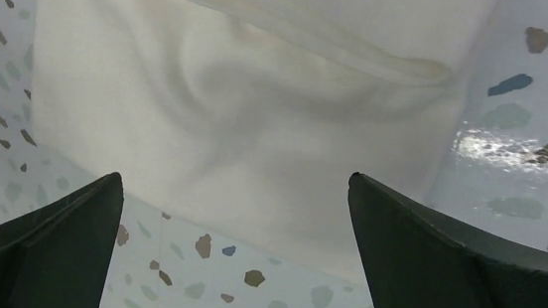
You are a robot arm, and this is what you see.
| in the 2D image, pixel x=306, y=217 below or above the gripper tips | below |
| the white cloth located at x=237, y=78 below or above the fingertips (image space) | above |
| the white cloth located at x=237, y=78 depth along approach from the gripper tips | 7.8 centimetres |
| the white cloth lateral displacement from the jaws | right 0.1 centimetres |
